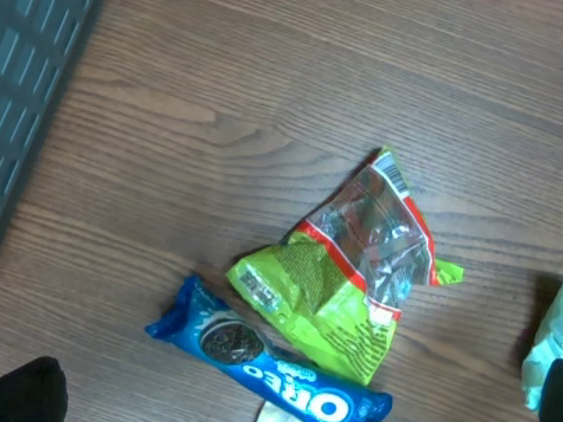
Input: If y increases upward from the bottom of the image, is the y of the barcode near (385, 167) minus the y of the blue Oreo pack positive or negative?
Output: positive
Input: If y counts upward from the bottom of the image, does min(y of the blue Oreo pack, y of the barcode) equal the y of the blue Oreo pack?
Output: yes
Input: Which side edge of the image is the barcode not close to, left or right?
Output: left
